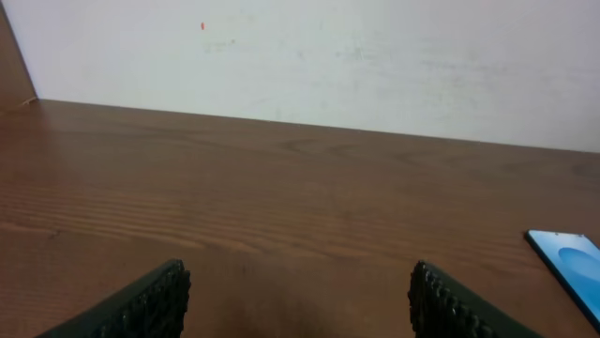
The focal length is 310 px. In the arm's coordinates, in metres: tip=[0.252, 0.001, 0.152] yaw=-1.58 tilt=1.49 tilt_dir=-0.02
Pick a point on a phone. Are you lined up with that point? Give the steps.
Phone: pixel (567, 252)
Going straight down, the gripper lands: below the image
Gap right in the image ≈ 0.322 m
Gap up in the image ≈ 0.188 m
Image right, in the arm's axes = (cos(yaw), sin(yaw)) = (cos(-1.58), sin(-1.58)) = (-0.009, -1.000)
Image up, in the arm's axes = (-sin(yaw), cos(yaw)) = (1.000, -0.009)
Move = gap right × image right + gap up × image up = 0.322 × (-0.009, -1.000) + 0.188 × (1.000, -0.009) = (0.185, -0.324) m
Target = tip + move = (0.252, 0.001) + (0.185, -0.324) = (0.437, -0.323) m
Length of the move = √(0.185² + (-0.324)²) = 0.373 m
Lined up (within 0.02 m)? 0.373 ≥ 0.02, so no
